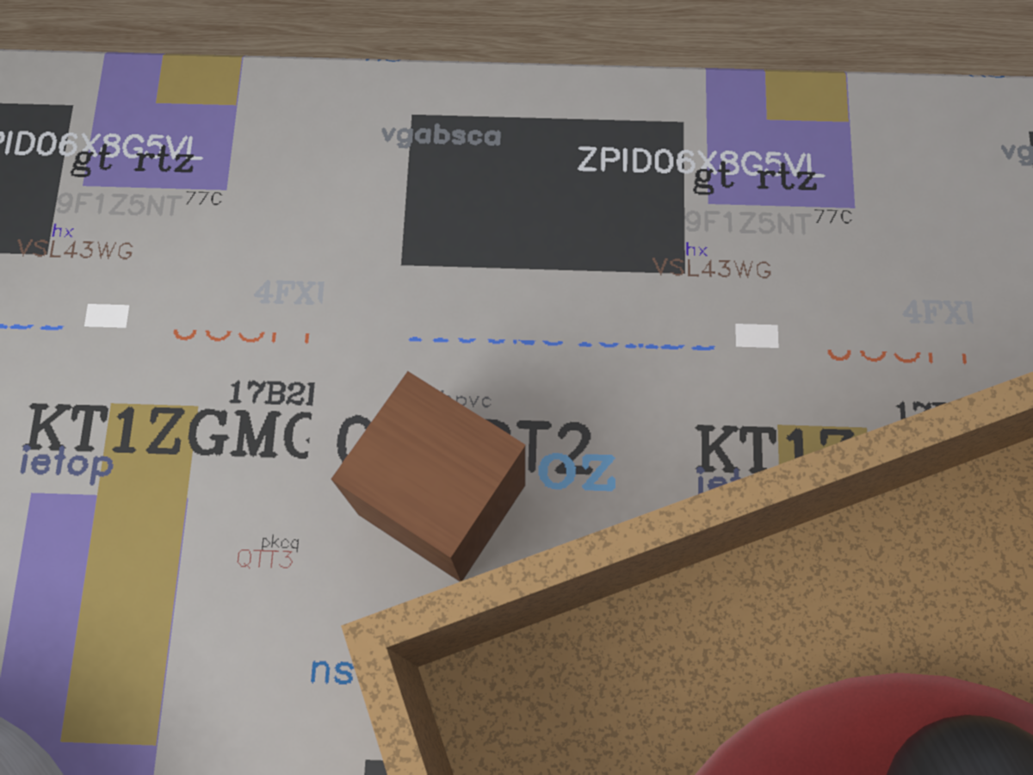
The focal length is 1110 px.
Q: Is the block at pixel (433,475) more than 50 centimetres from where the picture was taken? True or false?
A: false
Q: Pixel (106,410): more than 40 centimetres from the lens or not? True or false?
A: false
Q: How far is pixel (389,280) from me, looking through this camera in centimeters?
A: approx. 33.5 centimetres
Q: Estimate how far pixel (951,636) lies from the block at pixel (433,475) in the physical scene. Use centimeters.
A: approx. 14.8 centimetres
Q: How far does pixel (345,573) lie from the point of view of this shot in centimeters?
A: approx. 30.9 centimetres
